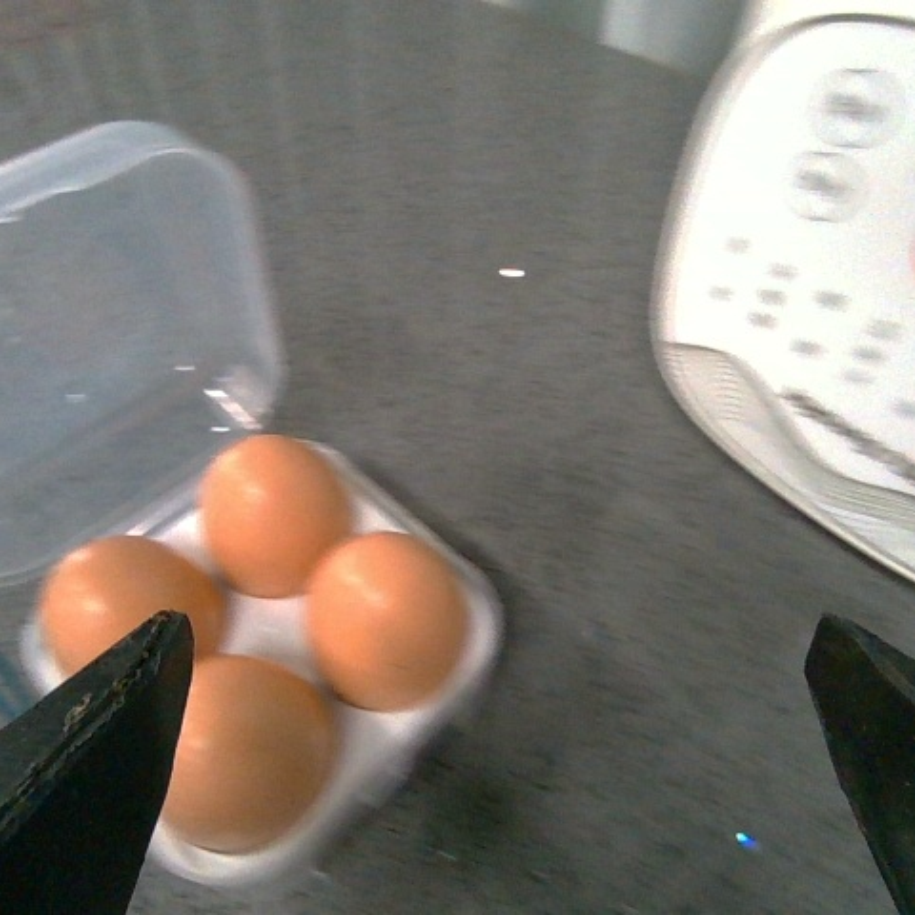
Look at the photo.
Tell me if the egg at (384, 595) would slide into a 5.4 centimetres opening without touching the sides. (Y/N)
Y
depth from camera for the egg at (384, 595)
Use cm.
18.1
